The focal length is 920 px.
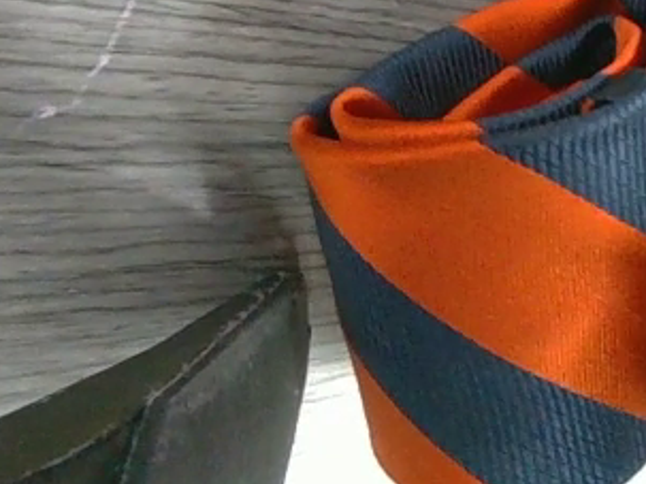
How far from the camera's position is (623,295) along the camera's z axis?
12.3 centimetres

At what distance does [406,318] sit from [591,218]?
2.9cm

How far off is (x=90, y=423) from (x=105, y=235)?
4.4 centimetres

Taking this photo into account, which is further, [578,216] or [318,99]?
[318,99]

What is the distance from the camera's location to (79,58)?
0.395 feet

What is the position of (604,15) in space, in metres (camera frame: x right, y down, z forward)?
(0.046, -0.037, 0.144)

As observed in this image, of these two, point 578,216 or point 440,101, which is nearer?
point 578,216

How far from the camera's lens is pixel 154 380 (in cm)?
10.5

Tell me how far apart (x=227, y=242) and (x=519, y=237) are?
1.88 inches

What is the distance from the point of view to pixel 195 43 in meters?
0.13

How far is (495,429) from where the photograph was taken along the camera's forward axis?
0.13m

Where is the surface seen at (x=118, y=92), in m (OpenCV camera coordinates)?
(-0.025, -0.019, 0.125)

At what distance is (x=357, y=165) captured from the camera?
122 millimetres

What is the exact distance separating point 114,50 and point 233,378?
0.04 meters

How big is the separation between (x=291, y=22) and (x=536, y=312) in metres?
0.05

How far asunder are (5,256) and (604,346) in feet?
0.26

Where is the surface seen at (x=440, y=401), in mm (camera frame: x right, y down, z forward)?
(17, 23, 132)

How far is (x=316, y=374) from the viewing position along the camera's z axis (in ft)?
0.55

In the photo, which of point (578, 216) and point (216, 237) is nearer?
point (578, 216)

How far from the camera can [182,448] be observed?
0.331 feet

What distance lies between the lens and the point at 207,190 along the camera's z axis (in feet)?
0.46
